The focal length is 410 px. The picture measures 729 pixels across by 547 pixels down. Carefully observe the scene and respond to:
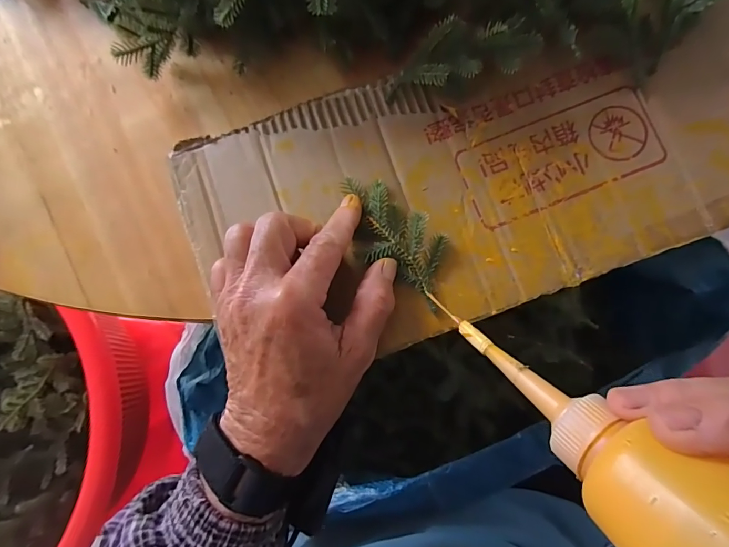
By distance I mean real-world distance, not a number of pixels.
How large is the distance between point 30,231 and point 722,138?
45.3 cm

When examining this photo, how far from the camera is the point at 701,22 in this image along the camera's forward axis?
0.781 feet

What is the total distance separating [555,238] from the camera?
24.2 centimetres

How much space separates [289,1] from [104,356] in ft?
1.207

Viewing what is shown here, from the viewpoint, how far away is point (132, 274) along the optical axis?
28.7cm

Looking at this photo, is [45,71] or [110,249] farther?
[45,71]

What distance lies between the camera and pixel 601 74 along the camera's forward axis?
0.820ft

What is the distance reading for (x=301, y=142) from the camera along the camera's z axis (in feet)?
0.903

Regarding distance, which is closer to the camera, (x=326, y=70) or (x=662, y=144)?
(x=662, y=144)

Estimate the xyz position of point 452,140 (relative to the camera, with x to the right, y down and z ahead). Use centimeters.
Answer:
(5.7, -8.5, 26.0)

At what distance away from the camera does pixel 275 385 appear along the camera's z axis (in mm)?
209

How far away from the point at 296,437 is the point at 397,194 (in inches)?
5.94

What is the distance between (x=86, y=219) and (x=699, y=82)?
0.408 metres

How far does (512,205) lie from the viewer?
250mm

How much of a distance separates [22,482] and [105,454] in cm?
8.3

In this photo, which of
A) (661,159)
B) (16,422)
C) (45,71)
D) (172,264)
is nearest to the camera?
(661,159)

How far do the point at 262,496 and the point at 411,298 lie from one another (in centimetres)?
13.1

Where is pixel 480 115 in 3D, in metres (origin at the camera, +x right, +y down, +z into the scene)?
(0.075, -0.101, 0.259)

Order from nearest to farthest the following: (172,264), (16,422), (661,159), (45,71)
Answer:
(661,159), (172,264), (45,71), (16,422)

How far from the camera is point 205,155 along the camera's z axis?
287mm

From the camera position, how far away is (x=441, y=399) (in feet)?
1.194

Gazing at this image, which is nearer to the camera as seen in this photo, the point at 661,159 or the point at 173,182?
the point at 661,159

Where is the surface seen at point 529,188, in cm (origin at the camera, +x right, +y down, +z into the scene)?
(10.4, -5.3, 24.9)
